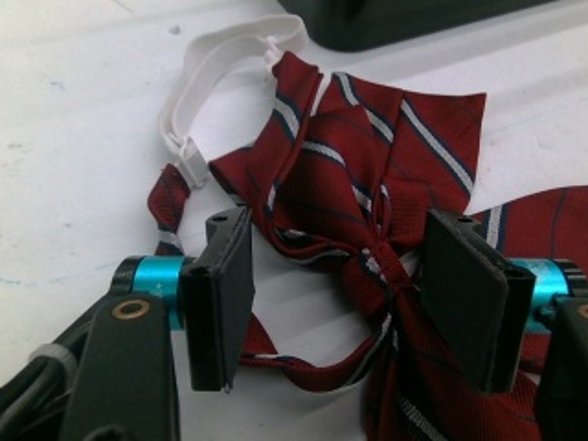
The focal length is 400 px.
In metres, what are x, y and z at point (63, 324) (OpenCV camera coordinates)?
(-0.062, 0.028, 0.108)

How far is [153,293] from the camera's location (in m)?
0.076

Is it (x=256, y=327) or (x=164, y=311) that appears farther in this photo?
(x=256, y=327)

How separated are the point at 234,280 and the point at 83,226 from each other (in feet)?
0.239

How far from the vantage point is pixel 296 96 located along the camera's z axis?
0.407 feet

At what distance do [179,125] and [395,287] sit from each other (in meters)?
0.099

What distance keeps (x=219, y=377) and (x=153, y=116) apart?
0.115 metres

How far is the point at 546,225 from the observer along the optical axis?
5.01 inches

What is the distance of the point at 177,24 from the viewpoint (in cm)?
19.1

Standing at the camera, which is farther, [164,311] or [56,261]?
[56,261]

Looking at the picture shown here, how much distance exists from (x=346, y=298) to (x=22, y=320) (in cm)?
8.9

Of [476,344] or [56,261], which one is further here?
[56,261]

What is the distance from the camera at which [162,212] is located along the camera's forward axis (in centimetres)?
11.6

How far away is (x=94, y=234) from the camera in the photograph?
124 millimetres

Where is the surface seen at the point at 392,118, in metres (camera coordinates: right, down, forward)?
(0.037, -0.039, 0.150)

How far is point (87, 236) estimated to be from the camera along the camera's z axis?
0.124 metres

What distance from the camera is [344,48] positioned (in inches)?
7.17
